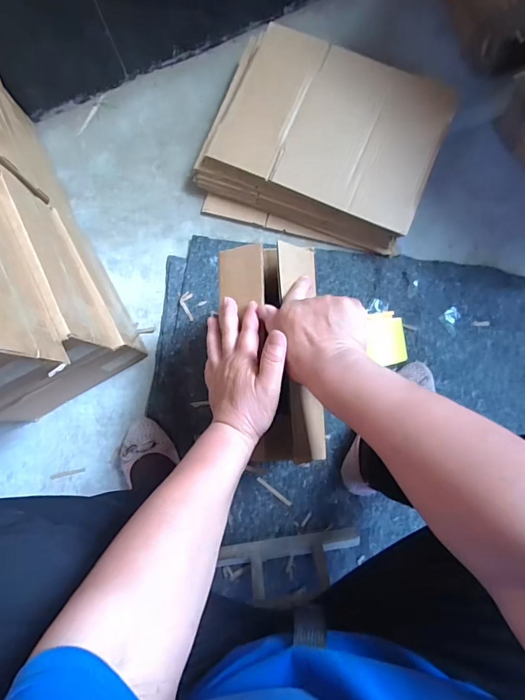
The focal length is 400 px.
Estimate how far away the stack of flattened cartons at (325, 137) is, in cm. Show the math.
Edge pixels: (222, 100), (428, 180)
True size ≈ 40.8 cm
Size in the image = √((428 - 222)² + (180 - 100)²) = 221 px
Depth = focal length · true size / size in the image = 400 · 40.8 / 221 = 73.8 cm
